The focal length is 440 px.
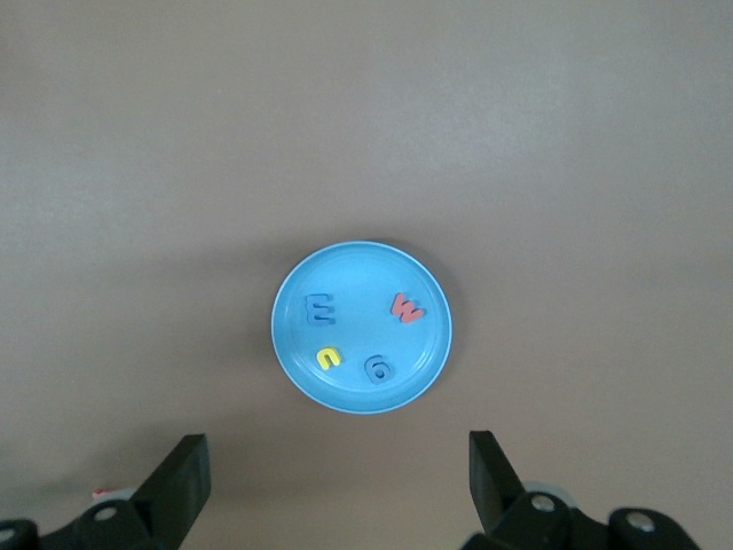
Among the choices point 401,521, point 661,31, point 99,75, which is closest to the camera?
point 661,31

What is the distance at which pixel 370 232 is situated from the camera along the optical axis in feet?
1.59

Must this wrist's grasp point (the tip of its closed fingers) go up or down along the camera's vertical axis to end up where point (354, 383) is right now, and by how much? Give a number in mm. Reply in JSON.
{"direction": "down", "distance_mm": 64}

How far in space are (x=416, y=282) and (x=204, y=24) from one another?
347 millimetres

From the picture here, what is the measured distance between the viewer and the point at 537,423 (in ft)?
1.70

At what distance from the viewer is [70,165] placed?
49.1 cm

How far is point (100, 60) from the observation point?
18.34 inches

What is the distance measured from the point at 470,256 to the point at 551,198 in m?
0.10

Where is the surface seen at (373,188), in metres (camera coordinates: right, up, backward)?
(0.005, 0.094, -0.474)

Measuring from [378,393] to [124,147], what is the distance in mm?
395

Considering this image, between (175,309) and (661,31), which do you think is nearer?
(661,31)

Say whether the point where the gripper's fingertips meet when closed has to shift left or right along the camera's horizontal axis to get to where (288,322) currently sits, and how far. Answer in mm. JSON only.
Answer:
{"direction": "left", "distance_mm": 81}

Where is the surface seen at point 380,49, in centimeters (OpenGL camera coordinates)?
(1.2, 22.9, -44.5)

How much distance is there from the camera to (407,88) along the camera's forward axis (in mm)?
452

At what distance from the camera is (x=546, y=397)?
1.674 ft

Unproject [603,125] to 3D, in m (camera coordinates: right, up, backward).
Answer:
(0.237, 0.154, -0.446)

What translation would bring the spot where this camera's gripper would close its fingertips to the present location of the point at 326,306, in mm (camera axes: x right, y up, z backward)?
(-36, 26, -334)

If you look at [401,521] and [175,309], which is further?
[401,521]

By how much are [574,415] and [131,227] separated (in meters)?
0.56

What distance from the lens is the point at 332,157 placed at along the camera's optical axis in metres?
0.47

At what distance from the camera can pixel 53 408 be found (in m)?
0.56

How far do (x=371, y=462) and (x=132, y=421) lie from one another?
1.000 ft

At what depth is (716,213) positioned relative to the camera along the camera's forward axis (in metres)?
0.46

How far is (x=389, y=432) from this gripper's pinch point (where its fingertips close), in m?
0.39

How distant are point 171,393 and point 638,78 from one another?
622 millimetres

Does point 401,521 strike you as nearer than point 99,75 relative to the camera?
No

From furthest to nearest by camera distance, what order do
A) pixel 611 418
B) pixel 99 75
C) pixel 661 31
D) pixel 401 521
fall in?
pixel 401 521
pixel 611 418
pixel 99 75
pixel 661 31
